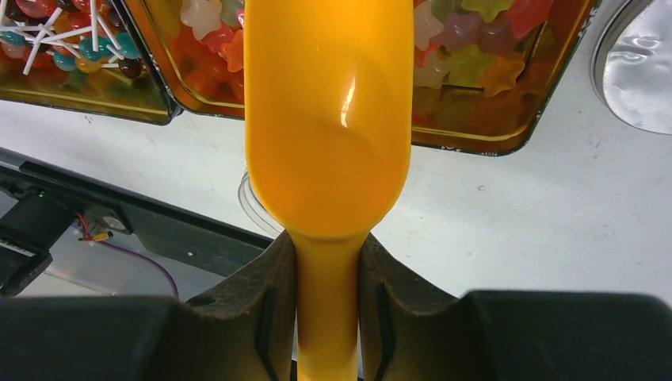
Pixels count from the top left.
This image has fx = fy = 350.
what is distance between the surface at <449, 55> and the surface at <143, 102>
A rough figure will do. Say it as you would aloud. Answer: Eighteen centimetres
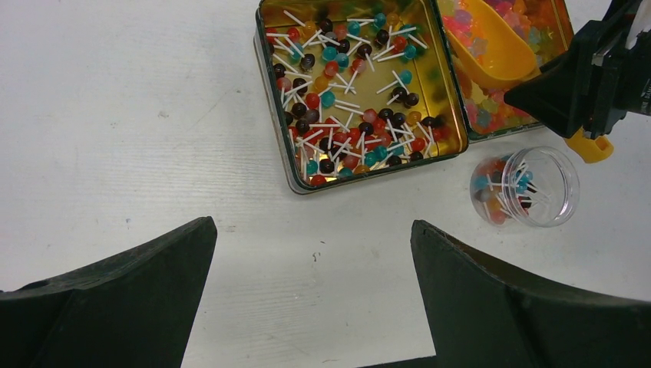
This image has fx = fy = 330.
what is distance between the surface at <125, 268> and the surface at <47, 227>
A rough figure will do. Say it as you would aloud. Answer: Twenty-five centimetres
